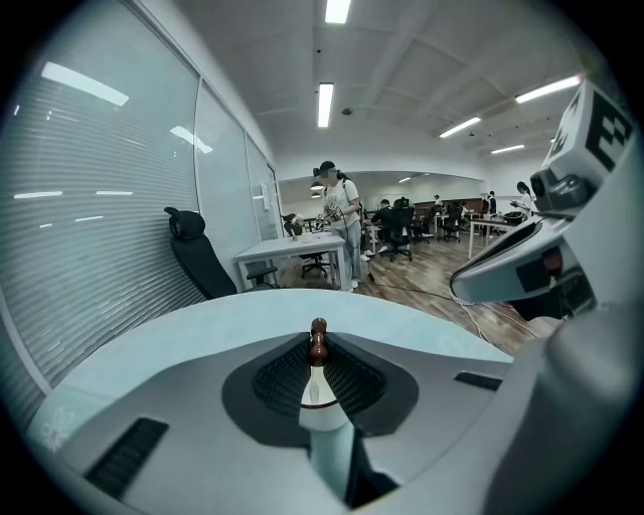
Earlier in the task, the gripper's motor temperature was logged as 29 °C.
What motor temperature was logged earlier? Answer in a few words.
It was 29 °C.
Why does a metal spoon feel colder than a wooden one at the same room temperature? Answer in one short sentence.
Metal conducts heat away from your hand faster than wood does.
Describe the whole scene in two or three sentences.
A gripper is holding a small brown and white object above a pale round table in a bright office. Behind it are a glass wall with blinds, a white desk, black chairs and a wooden floor. Several people are in the background, and another robotic device is visible on the right.
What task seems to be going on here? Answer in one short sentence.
A gripper seems to be picking up or moving a small object over a table.
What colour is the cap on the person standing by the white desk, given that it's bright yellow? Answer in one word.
Black
Based on this photo, what's the distance between pixel column 264, row 225 and the black office chair at column 196, row 256 (meters)? Round it. Number only.
1.8
